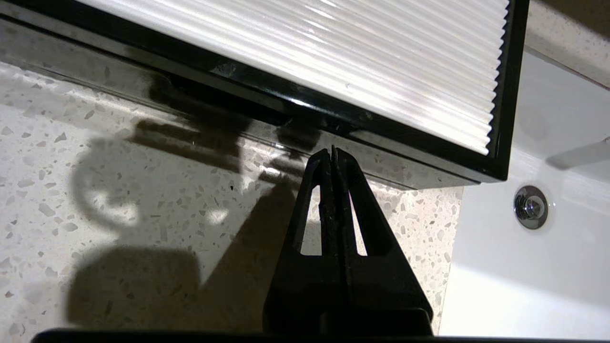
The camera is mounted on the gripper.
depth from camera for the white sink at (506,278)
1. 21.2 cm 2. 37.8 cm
2
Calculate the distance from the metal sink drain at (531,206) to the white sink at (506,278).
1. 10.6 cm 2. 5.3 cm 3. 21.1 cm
1
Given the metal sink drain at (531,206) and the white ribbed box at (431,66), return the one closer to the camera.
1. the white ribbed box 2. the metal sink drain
1
